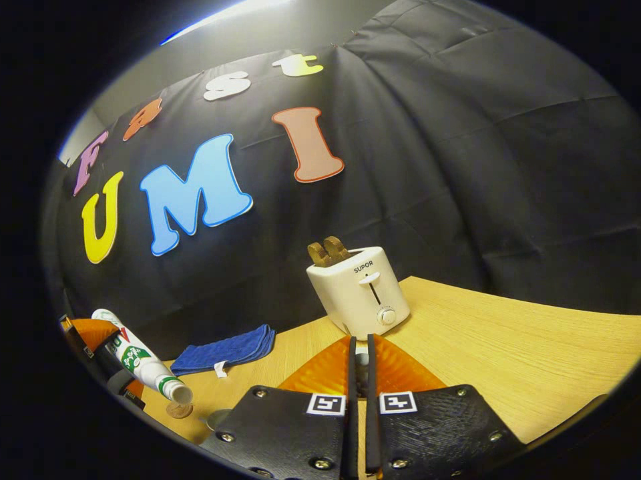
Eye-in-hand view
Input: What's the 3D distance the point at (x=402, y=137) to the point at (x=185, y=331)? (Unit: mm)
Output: About 936 millimetres, straight-line.
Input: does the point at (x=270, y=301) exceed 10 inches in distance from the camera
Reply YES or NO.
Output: YES.
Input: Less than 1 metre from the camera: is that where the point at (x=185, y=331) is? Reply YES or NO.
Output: YES.
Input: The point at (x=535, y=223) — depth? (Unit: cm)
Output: Estimated at 28.6 centimetres.
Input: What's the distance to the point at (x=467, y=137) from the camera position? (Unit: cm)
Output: That's 38.8 centimetres.
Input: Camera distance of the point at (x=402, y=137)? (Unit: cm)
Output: Somewhere near 54.6 centimetres.
